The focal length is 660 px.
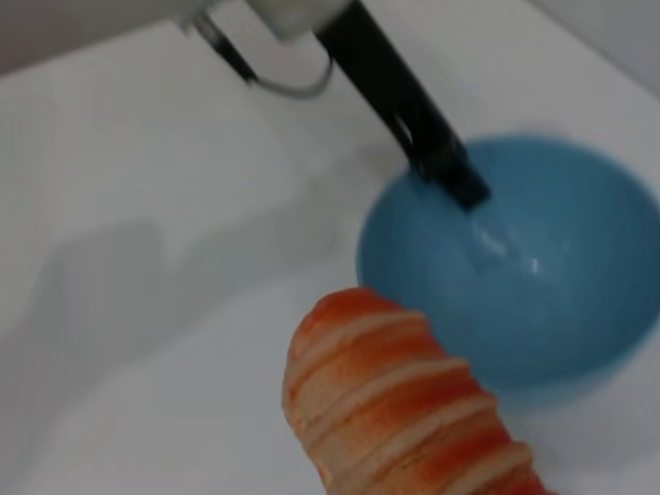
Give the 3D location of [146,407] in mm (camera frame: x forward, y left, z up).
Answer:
(391, 106, -93)

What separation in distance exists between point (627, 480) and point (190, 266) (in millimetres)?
290

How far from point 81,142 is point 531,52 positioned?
1.254ft

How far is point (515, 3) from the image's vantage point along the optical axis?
612mm

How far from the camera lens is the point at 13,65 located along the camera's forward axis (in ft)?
2.74

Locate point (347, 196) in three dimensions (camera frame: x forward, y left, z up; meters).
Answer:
(0.482, -0.012, 0.037)

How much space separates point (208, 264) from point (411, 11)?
326mm

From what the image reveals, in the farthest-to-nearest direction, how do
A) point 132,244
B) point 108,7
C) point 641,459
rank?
point 108,7, point 132,244, point 641,459

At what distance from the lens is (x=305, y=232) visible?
46.3 cm

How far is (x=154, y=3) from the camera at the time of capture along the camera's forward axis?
753 mm

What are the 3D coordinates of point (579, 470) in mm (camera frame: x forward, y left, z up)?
(344, -127, -114)

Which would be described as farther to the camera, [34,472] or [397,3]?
[397,3]

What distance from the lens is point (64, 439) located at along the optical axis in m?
0.38

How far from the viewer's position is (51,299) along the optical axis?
1.474 ft

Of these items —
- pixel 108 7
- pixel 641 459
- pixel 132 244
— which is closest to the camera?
pixel 641 459

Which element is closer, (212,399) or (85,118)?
(212,399)

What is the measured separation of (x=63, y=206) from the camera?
0.51 meters

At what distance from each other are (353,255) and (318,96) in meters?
0.17

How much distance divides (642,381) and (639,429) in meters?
0.03

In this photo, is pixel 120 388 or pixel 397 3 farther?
pixel 397 3

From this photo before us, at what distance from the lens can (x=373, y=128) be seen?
0.53 m

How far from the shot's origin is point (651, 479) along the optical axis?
0.34 m

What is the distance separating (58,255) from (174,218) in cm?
8.3
